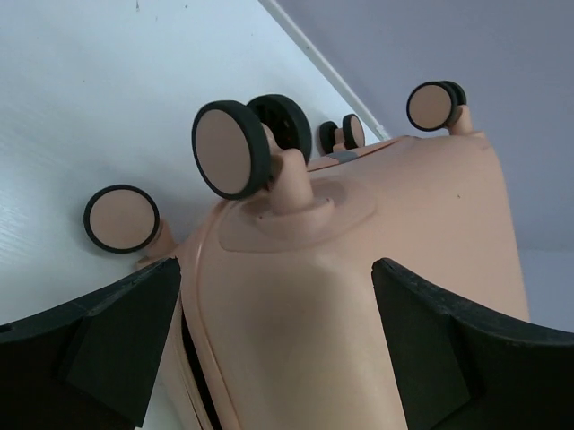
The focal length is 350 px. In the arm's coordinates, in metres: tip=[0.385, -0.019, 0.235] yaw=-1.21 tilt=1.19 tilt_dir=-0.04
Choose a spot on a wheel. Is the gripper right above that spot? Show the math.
Wheel: pixel (120, 214)
Spot straight below the gripper: (108, 264)
Offset right in the picture ≈ -0.005 m (measured in the arm's xy plane; from this camera angle, the point appears right of the landing spot)
Offset up in the picture ≈ 0.040 m
Picture right, in the arm's axes = (cos(yaw), sin(yaw)) = (cos(-1.21), sin(-1.21)) = (0.353, -0.936)
Picture up, in the arm's axes = (-sin(yaw), cos(yaw)) = (0.936, 0.353)
Move = offset right × picture right + offset up × picture up = -0.005 × (0.353, -0.936) + 0.040 × (0.936, 0.353) = (0.036, 0.019) m
Goal = tip + move = (0.385, -0.019) + (0.036, 0.019) = (0.421, 0.000) m
Distance to move = √(0.036² + 0.019²) = 0.041 m
Lined up (within 0.02 m)? 0.041 ≥ 0.02, so no
